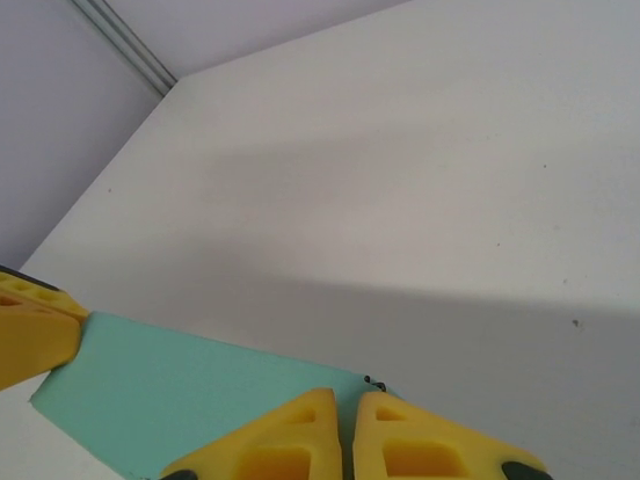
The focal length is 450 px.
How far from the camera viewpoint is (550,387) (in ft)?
0.56

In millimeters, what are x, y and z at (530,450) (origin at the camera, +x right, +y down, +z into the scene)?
(77, 77, 161)

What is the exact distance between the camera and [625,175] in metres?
0.21

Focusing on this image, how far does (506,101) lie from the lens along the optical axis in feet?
0.93

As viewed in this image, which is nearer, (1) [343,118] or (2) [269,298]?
(2) [269,298]

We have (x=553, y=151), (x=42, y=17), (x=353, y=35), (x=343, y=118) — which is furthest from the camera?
(x=42, y=17)

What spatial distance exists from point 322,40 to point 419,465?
0.51 metres

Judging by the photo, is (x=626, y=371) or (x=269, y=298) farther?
(x=269, y=298)

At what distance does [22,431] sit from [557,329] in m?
0.38

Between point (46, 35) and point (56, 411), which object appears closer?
point (56, 411)

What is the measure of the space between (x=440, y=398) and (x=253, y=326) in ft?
0.43

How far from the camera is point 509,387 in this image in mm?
178

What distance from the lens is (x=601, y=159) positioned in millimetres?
218

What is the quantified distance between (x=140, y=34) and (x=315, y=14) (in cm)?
34.2

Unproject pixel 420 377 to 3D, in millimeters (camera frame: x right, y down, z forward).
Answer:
(45, 62, 202)

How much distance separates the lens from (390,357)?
0.22m

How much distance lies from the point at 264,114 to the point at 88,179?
358 mm

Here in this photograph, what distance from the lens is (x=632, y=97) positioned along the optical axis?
0.23 metres

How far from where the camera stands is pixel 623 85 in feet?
0.78

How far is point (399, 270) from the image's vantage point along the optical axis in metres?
0.25

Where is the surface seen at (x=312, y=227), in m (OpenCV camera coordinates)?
(-0.005, -0.008, 0.313)

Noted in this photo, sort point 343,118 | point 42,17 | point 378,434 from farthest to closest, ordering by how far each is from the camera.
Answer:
point 42,17
point 343,118
point 378,434

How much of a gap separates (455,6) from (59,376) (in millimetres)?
398
